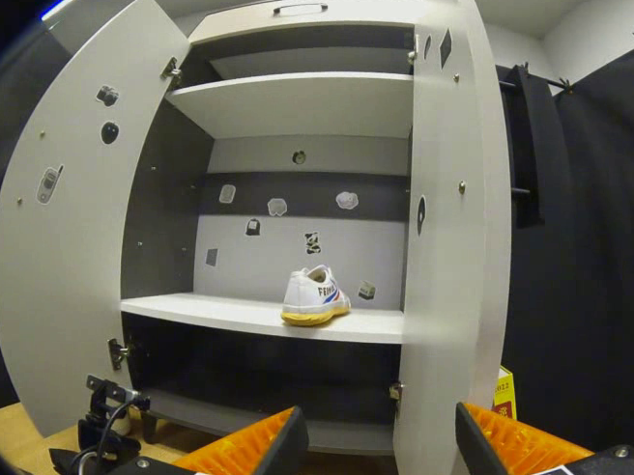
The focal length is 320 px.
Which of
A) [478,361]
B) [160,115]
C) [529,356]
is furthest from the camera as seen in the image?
[529,356]

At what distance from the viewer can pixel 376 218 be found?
692mm

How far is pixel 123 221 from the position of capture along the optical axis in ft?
1.52

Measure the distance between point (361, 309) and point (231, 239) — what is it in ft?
1.20

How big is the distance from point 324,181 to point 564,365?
918mm

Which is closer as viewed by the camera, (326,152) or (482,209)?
(482,209)

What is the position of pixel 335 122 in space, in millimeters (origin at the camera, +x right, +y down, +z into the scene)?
(32, -296, 652)

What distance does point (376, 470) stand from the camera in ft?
1.29

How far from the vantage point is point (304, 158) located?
29.27 inches

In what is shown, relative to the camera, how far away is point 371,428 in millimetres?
400

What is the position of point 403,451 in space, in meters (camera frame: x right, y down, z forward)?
(0.089, 0.287, 0.271)

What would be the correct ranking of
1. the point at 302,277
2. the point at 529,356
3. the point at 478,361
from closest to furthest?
the point at 478,361 < the point at 302,277 < the point at 529,356

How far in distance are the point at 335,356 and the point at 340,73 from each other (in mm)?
640

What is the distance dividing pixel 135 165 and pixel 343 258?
493mm

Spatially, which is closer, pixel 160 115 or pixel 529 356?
pixel 160 115

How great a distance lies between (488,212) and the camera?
0.14 m

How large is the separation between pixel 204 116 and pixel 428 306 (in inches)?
25.08

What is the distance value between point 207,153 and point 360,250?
482 millimetres

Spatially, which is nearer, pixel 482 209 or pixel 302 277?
pixel 482 209

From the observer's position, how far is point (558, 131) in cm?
74.7

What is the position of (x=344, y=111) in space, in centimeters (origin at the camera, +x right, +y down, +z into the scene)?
(4.6, -30.2, 60.0)

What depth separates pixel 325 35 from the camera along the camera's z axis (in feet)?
1.66

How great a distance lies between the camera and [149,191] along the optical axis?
536mm
